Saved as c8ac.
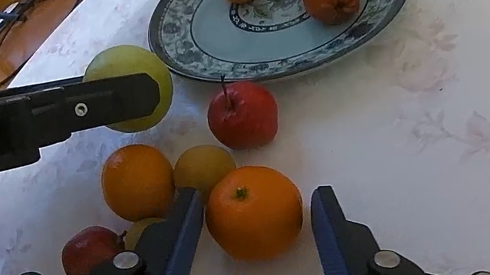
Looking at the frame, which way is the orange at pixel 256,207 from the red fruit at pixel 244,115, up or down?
down
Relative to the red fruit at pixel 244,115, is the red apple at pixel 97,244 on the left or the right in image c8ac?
left
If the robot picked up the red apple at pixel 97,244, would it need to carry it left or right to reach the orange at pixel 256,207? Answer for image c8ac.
right
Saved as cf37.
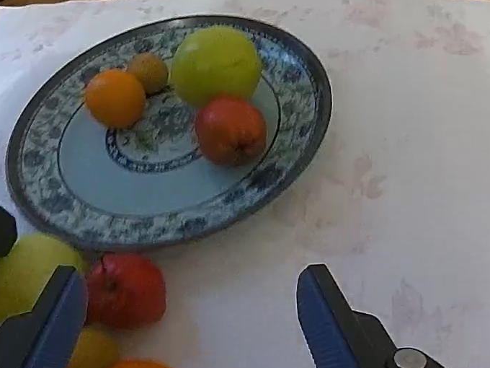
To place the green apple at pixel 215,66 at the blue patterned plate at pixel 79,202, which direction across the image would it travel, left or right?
left
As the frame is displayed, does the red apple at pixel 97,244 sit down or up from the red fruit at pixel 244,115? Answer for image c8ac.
down
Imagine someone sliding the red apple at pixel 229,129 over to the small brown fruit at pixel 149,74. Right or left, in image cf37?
left
